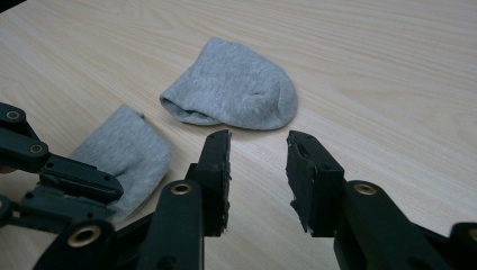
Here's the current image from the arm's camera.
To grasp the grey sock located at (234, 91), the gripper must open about 9 centimeters.
